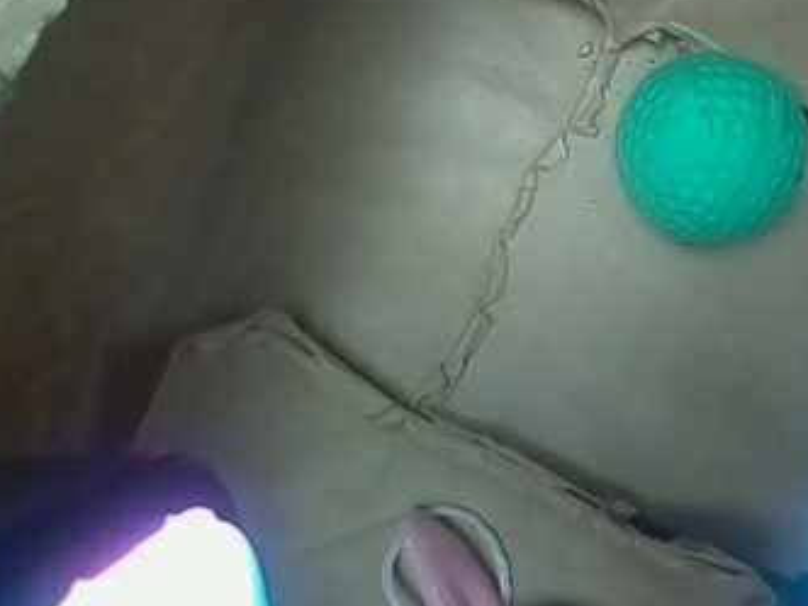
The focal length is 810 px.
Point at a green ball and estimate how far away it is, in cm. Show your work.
Pixel: (711, 132)
Endpoints: (616, 148), (806, 148)
Apparent size = 806 - 616 = 190 px
Physical size ≈ 3.9 cm
Depth = focal length × physical size / apparent size = 810 × 3.9 / 190 = 16.6 cm
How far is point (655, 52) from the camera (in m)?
0.20
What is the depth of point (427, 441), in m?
0.18
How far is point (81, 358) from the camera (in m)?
0.18
